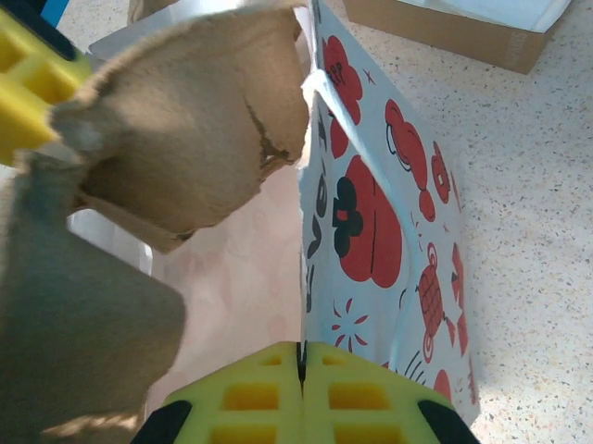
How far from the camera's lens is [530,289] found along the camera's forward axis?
0.312 meters

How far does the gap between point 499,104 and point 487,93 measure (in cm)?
1.6

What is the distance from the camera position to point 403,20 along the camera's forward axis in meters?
0.372

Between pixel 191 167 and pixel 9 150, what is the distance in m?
0.058

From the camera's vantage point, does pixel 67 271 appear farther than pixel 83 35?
No

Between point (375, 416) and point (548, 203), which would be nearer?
point (375, 416)

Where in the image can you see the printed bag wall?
(371, 213)

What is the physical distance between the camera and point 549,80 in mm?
338

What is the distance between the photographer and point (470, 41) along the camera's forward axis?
345 millimetres

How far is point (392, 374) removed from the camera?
7.1 centimetres

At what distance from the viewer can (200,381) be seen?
0.069 metres

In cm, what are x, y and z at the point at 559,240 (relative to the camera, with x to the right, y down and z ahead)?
(22.7, 1.3, 31.2)

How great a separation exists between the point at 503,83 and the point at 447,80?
0.170ft

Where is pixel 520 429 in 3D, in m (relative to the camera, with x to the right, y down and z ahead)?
(0.184, 0.169, 0.296)

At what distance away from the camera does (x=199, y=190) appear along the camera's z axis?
10.1cm

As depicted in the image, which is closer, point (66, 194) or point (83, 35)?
point (66, 194)

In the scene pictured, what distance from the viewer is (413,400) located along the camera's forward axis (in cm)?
6.2

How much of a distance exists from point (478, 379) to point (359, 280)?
269 mm
